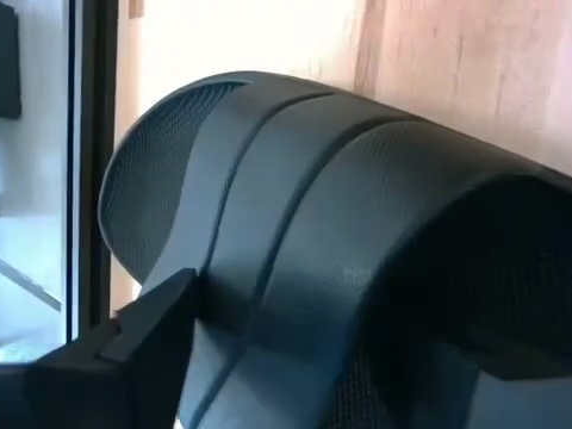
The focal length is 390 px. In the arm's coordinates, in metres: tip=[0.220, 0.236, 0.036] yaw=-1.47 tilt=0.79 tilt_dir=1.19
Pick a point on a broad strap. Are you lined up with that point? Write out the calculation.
Broad strap: pixel (356, 238)
Where the gripper would land if lowered straight down: (276, 285)
Error right in the image ≈ 0.031 m
Error up in the image ≈ 0.015 m
Image right, in the arm's axes = (cos(yaw), sin(yaw)) = (cos(-1.47), sin(-1.47)) = (0.101, -0.995)
Image up, in the arm's axes = (-sin(yaw), cos(yaw)) = (0.995, 0.101)
Move = error right · image right + error up · image up = 0.031 · (0.101, -0.995) + 0.015 · (0.995, 0.101) = (0.018, -0.029) m
Goal = tip + move = (0.220, 0.236) + (0.018, -0.029) = (0.238, 0.207) m
Length of the move = √(0.018² + (-0.029)²) = 0.034 m
Lined up (within 0.02 m)? 0.034 ≥ 0.02, so no
